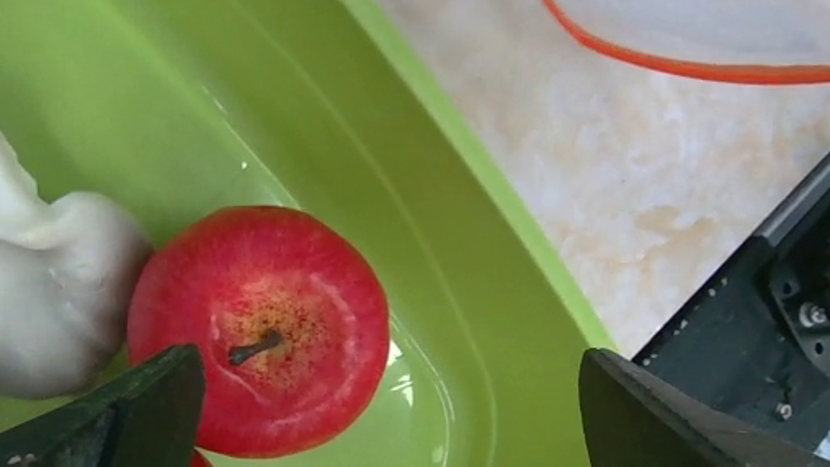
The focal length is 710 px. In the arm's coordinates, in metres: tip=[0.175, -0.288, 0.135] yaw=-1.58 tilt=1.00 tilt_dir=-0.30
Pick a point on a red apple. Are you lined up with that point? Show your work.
Red apple: at (260, 291)
Where the gripper would land if it went straight down: (310, 358)
Error right in the image ≈ -0.015 m
Error up in the image ≈ 0.018 m
Image right, in the arm's axes = (cos(yaw), sin(yaw)) = (cos(-1.58), sin(-1.58)) = (-0.009, -1.000)
Image up, in the arm's axes = (-sin(yaw), cos(yaw)) = (1.000, -0.009)
Move = error right × image right + error up × image up = -0.015 × (-0.009, -1.000) + 0.018 × (1.000, -0.009) = (0.018, 0.015) m
New position = tip + move = (0.175, -0.288) + (0.018, 0.015) = (0.193, -0.273) m
Distance to move = √(0.018² + 0.015²) = 0.023 m
Lined up (within 0.02 m)? 0.023 ≥ 0.02, so no
